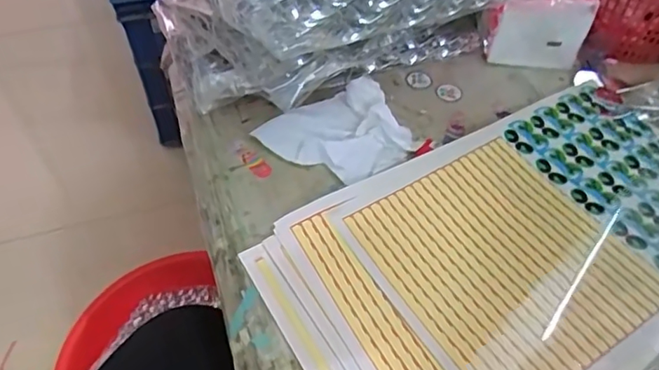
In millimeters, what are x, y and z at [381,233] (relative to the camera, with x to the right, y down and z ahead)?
(42, 39, 435)

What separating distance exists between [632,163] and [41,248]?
119.4 centimetres

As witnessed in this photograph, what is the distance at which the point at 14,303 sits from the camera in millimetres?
1252

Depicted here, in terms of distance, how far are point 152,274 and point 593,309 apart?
81.7cm

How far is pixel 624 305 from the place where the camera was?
400mm

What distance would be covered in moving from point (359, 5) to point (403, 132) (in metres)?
0.121

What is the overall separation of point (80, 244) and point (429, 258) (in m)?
1.043

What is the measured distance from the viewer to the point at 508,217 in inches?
18.10

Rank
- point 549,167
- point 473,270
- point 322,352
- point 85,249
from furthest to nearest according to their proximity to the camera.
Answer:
1. point 85,249
2. point 549,167
3. point 473,270
4. point 322,352

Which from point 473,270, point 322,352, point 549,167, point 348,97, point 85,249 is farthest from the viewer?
point 85,249

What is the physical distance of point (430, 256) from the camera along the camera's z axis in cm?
43.0

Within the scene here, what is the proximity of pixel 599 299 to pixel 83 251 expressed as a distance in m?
1.143

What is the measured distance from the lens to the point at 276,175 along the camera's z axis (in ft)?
1.607

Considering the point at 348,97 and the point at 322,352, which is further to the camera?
the point at 348,97

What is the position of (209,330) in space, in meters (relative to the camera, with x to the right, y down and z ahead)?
(-0.103, 0.125, 0.470)

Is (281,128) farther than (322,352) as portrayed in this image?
Yes

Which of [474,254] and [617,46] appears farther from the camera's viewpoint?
[617,46]

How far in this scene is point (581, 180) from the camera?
47.9 cm

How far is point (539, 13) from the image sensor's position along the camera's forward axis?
0.556 m

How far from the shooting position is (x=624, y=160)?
0.492 metres

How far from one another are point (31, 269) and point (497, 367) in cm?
117.2

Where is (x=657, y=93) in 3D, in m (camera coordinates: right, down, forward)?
(0.334, -0.093, 0.558)

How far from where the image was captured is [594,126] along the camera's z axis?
0.519 m
